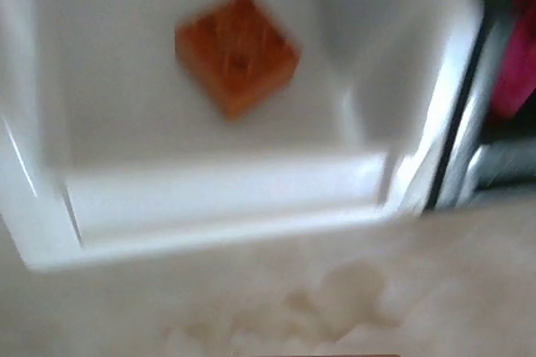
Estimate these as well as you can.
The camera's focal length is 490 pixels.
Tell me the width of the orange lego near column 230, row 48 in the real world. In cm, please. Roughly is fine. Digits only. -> 3
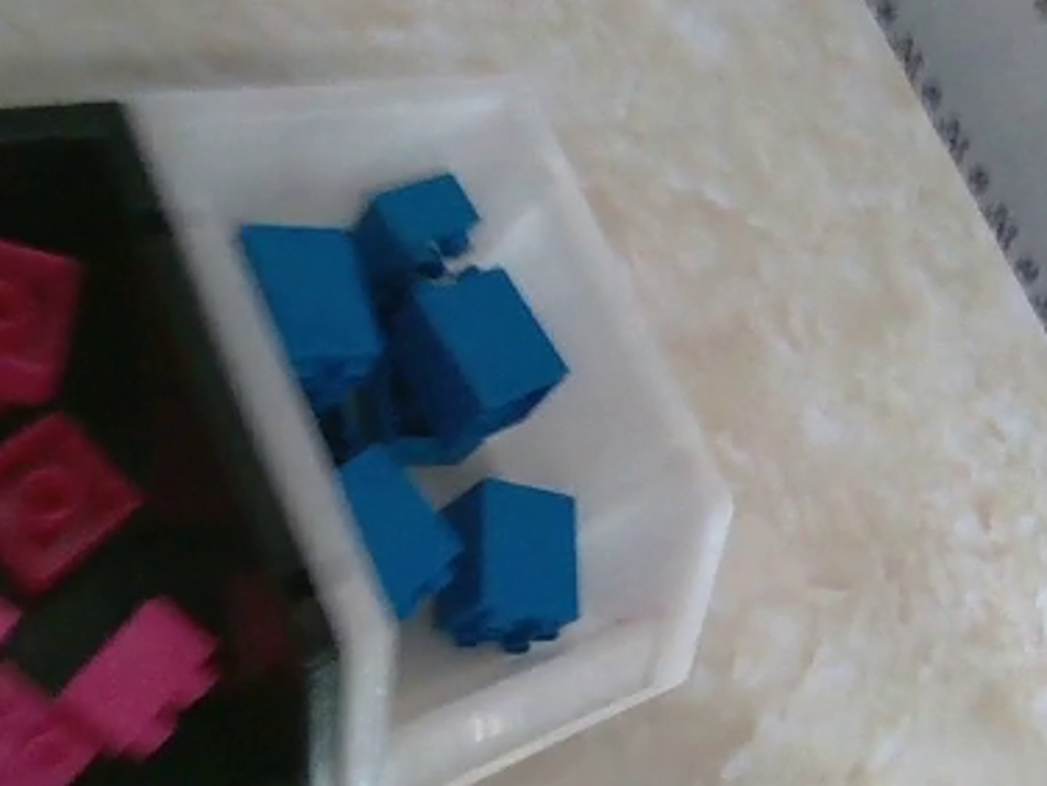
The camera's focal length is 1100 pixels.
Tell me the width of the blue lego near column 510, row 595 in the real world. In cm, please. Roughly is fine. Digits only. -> 4
